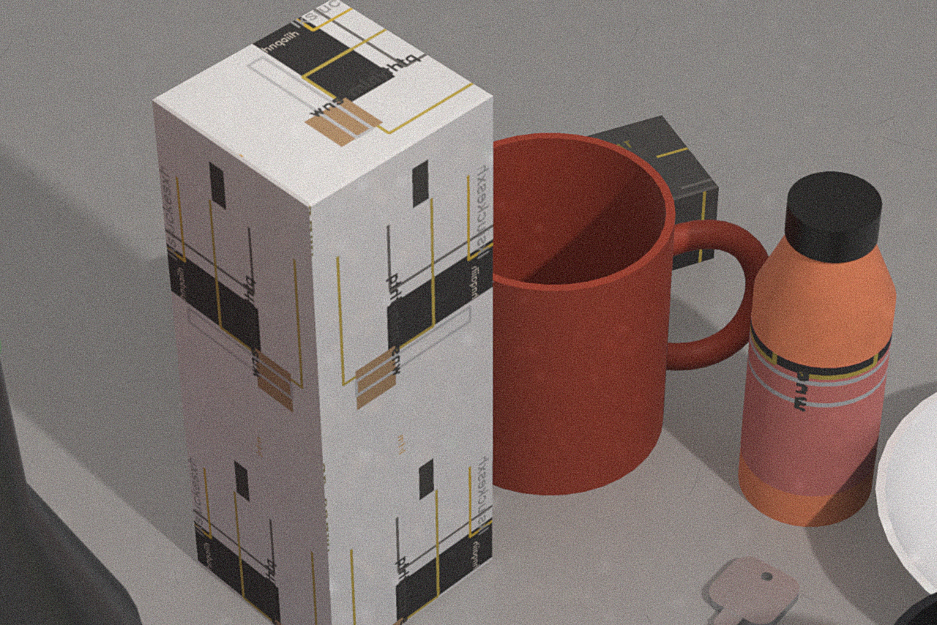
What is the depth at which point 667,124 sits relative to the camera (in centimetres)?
107.0

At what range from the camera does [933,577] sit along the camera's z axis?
928 mm

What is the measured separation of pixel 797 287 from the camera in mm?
904

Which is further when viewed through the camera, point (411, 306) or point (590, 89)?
point (590, 89)

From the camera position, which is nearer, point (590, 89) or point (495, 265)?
point (495, 265)

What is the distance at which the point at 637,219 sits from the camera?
3.202 ft

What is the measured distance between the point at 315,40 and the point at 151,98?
1.025 ft

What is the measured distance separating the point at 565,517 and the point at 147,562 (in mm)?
142

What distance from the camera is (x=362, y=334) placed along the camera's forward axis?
833mm

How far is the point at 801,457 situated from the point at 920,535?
4.7 cm

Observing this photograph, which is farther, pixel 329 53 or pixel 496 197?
pixel 496 197

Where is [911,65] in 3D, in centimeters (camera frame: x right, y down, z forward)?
(18.0, -10.1, 115.6)

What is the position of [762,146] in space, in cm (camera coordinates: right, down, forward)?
(11.6, -6.5, 111.7)

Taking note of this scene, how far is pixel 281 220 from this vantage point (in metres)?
0.799

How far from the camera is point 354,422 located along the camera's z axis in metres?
0.853

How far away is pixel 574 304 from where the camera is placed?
917mm

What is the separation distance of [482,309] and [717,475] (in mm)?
149

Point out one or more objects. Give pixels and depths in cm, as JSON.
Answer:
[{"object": "key", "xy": [752, 593], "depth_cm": 93.7}, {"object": "bottle", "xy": [818, 356], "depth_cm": 91.2}]
